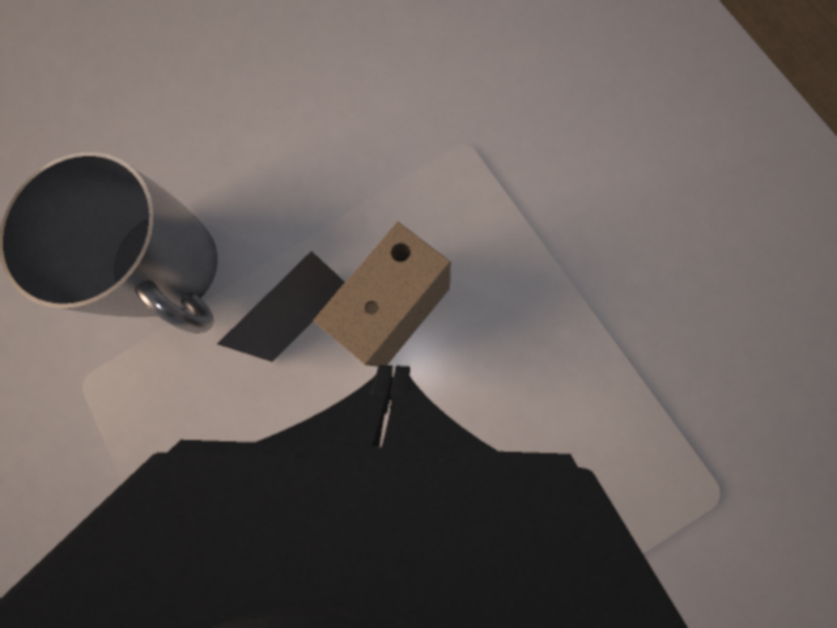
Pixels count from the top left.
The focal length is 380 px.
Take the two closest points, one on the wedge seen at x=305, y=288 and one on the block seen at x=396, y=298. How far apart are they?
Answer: Approximately 1.9 cm.
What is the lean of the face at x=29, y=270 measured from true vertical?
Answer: Approximately 1°.
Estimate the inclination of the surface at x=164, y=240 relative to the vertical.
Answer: Approximately 1°.
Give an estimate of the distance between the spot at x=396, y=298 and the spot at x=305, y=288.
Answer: Approximately 6.6 cm.
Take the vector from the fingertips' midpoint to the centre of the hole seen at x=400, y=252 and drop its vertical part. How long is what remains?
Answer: Approximately 5.9 cm.
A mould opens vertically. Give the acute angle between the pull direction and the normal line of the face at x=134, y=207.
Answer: Approximately 80°.
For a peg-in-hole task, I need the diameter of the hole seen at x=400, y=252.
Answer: Approximately 1.0 cm.
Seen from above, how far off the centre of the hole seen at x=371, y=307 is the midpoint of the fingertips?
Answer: Approximately 3.5 cm.
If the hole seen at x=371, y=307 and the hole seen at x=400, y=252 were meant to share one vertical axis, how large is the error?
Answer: Approximately 3.0 cm.
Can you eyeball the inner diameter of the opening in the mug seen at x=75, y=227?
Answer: Approximately 7.9 cm.
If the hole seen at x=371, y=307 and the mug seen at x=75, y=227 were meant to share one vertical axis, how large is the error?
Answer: Approximately 15.8 cm.
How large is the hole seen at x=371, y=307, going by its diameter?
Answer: Approximately 0.7 cm.
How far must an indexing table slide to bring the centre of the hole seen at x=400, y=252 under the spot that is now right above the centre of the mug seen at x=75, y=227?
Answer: Approximately 16.7 cm.
